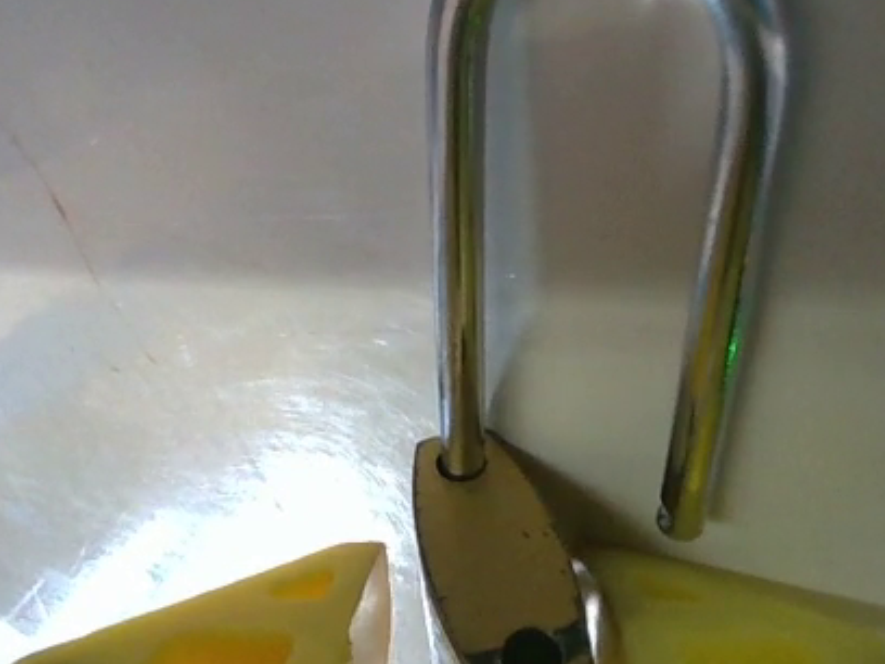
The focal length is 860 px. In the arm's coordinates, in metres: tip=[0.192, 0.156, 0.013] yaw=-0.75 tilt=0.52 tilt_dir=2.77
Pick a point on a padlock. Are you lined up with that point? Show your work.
Padlock: at (517, 649)
Where the gripper would land: (489, 582)
Error right in the image ≈ 0.008 m
Error up in the image ≈ 0.012 m, ignoring height (the point only appears below the landing spot because of the viewpoint)
Image right, in the arm's axes = (cos(yaw), sin(yaw)) = (cos(-0.75), sin(-0.75)) = (0.732, -0.682)
Image up, in the arm's axes = (-sin(yaw), cos(yaw)) = (0.682, 0.732)
Move = error right · image right + error up · image up = 0.008 · (0.732, -0.682) + 0.012 · (0.682, 0.732) = (0.014, 0.003) m
Target = tip + move = (0.192, 0.156) + (0.014, 0.003) = (0.206, 0.159) m
Distance to move = √(0.014² + 0.003²) = 0.014 m
Lined up (within 0.02 m)? 0.014 < 0.02, so yes
